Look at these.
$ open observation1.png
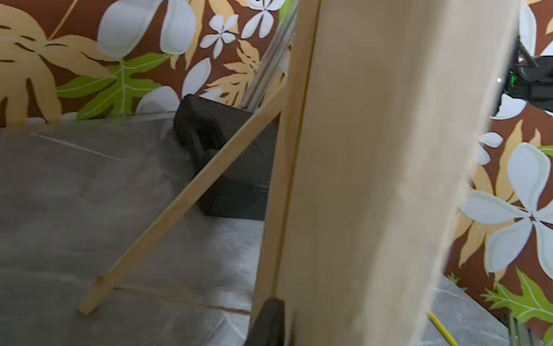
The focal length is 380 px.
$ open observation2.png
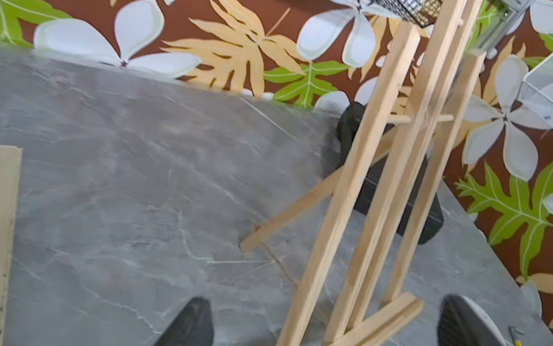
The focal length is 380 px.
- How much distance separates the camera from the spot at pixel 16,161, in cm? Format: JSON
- {"answer_cm": 43.0}
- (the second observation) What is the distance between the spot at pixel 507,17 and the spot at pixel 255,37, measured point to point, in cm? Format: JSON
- {"answer_cm": 59.5}
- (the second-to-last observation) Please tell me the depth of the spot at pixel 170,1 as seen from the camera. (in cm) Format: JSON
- {"answer_cm": 61.2}
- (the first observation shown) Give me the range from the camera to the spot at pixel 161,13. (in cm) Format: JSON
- {"answer_cm": 61.7}
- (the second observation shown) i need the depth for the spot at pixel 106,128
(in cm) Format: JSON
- {"answer_cm": 51.4}
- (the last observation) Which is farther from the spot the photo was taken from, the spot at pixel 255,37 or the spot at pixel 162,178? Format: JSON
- {"answer": "spot at pixel 255,37"}
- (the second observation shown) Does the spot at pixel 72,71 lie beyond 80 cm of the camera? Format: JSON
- {"answer": false}
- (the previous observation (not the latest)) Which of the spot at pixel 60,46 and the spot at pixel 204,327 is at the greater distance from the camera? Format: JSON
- {"answer": "spot at pixel 60,46"}
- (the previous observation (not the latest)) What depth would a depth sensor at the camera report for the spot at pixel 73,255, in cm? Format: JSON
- {"answer_cm": 43.3}
